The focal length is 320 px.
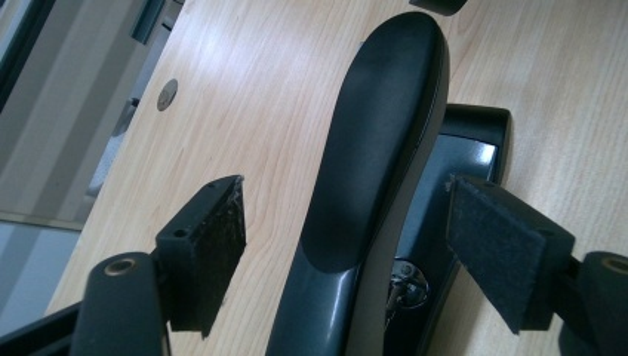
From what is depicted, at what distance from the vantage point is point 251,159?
0.299 metres

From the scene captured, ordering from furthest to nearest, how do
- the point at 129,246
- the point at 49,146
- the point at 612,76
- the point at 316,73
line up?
1. the point at 49,146
2. the point at 129,246
3. the point at 316,73
4. the point at 612,76

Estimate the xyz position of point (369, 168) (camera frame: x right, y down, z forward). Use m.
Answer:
(0.018, -0.003, 0.104)

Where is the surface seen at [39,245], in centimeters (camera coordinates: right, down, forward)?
(-102.3, 25.1, 118.5)

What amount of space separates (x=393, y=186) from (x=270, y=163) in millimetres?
191

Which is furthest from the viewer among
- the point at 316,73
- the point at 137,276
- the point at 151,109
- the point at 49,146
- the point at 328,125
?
the point at 49,146

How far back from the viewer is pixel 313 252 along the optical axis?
0.367 feet

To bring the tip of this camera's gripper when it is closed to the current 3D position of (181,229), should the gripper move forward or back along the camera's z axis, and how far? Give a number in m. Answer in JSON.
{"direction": "back", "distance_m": 0.042}

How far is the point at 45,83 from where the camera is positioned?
3.822 feet

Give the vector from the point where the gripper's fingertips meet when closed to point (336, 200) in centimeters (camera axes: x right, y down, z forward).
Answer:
(-0.2, 0.0, -0.5)

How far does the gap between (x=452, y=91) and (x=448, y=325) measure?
137 mm

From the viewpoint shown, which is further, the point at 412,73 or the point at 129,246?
the point at 129,246

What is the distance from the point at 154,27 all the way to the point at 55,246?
985mm

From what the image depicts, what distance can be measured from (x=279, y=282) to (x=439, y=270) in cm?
12.1

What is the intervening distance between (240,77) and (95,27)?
128.8 cm

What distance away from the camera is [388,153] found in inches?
4.01

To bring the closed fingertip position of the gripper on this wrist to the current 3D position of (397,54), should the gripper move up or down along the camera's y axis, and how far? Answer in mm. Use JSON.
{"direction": "up", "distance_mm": 49}

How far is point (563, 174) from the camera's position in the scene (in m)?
0.156

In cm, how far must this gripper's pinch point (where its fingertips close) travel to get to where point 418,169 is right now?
2.8

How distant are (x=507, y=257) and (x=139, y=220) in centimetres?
40.8

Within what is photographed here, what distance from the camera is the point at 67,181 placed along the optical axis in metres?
1.267

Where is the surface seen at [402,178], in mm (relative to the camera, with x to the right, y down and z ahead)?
(28, 0, 103)

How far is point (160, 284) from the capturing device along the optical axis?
0.216 feet

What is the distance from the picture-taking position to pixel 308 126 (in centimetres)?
26.8

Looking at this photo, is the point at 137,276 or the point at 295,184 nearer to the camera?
the point at 137,276

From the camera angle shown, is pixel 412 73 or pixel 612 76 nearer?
pixel 412 73

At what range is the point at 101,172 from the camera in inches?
70.37
